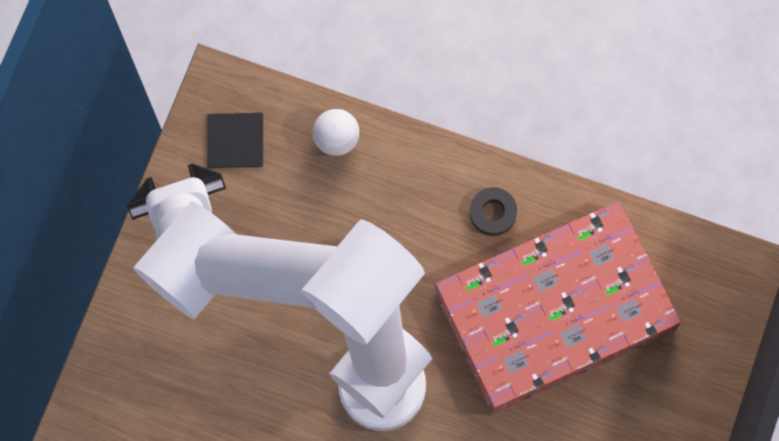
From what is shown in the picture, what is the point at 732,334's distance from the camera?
2.634 metres

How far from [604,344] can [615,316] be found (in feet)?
0.139

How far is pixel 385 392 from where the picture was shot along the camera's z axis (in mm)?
2413

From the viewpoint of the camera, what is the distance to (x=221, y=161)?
2701 millimetres

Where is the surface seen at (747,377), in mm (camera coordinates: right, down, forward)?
(498, 218, 2619)

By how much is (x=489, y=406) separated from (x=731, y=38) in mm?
1275

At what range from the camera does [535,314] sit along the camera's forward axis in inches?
101.77

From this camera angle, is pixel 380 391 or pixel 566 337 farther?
pixel 566 337

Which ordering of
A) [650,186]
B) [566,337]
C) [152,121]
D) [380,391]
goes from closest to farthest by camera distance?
[380,391], [566,337], [152,121], [650,186]

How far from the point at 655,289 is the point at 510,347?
21.7 centimetres

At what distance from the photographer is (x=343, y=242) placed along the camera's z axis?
6.626 feet

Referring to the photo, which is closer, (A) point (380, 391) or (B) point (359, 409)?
(A) point (380, 391)

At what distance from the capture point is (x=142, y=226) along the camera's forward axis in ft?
8.800

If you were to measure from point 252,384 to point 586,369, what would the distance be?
46.5 centimetres

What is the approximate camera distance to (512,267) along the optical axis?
8.537 ft

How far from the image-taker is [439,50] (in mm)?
3601

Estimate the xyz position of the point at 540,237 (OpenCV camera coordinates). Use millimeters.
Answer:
(210, 24, 2613)
